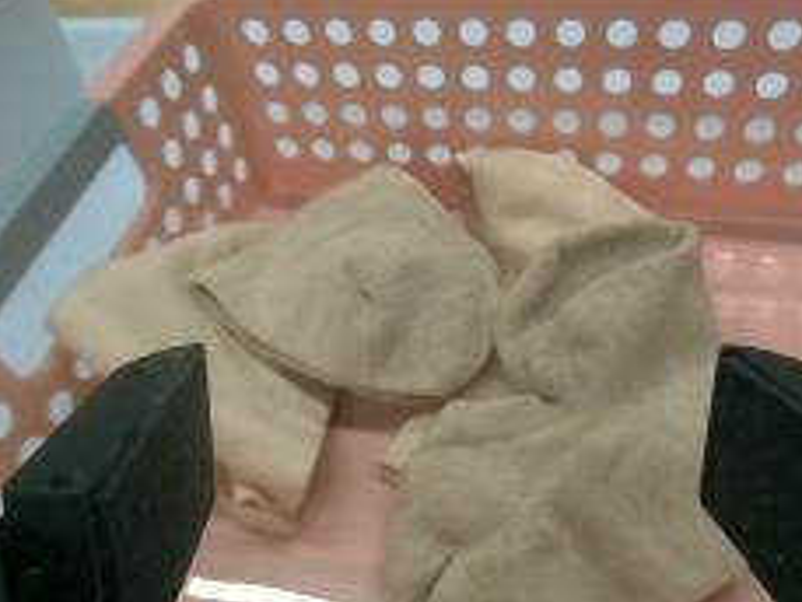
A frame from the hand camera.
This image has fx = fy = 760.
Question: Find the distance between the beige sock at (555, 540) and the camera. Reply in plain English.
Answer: The beige sock at (555, 540) has a depth from the camera of 18 cm.

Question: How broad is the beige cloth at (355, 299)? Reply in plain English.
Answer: The true width of the beige cloth at (355, 299) is 7 cm.

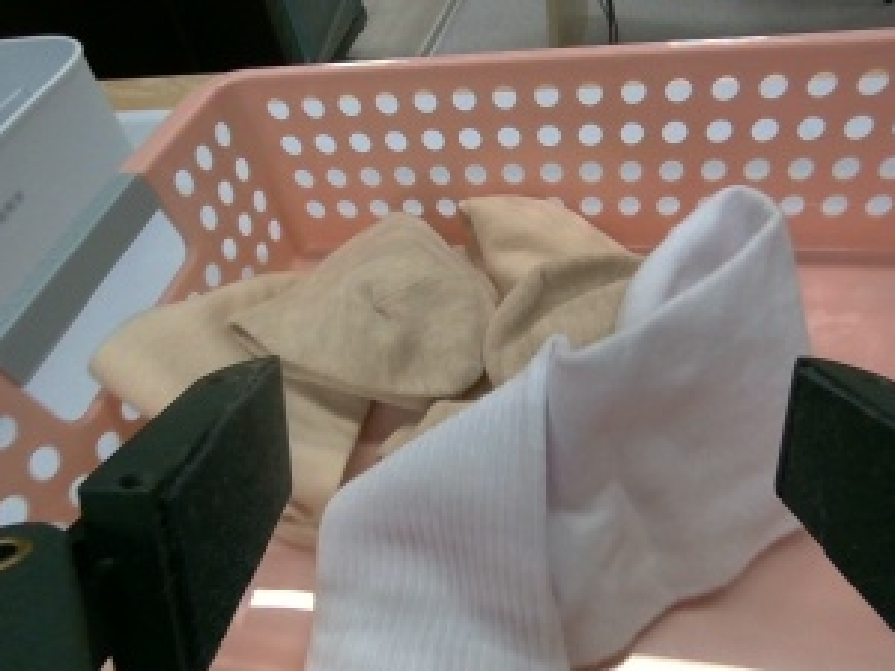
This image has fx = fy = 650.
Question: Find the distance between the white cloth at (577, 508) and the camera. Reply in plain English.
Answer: The white cloth at (577, 508) has a depth from the camera of 16 cm.

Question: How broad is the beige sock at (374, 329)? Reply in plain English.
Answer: The true width of the beige sock at (374, 329) is 7 cm.

